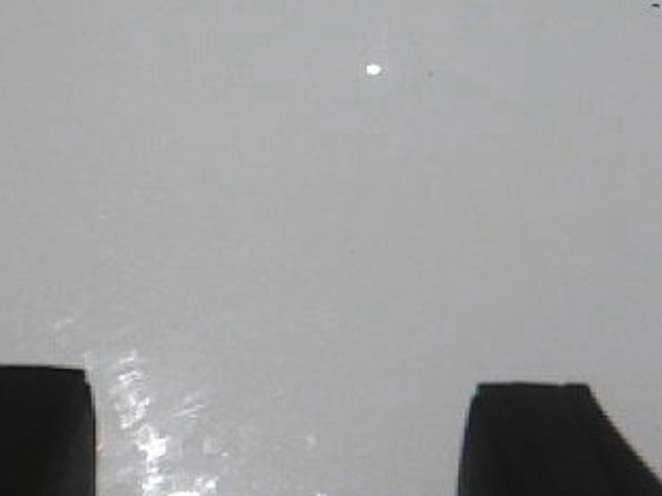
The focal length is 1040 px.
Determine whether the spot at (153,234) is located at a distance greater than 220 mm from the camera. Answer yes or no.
yes
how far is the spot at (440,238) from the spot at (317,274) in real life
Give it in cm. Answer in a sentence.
The direct distance between the spot at (317,274) and the spot at (440,238) works out to 6.6 cm.
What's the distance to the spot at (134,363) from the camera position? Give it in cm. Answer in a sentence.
Along the camera's viewing axis, the spot at (134,363) is 46.0 cm out.
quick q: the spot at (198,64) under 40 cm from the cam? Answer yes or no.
no
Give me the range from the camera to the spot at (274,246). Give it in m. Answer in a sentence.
The spot at (274,246) sits 0.511 m from the camera.
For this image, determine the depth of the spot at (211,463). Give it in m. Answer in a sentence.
The spot at (211,463) lies at roughly 0.427 m from the camera.
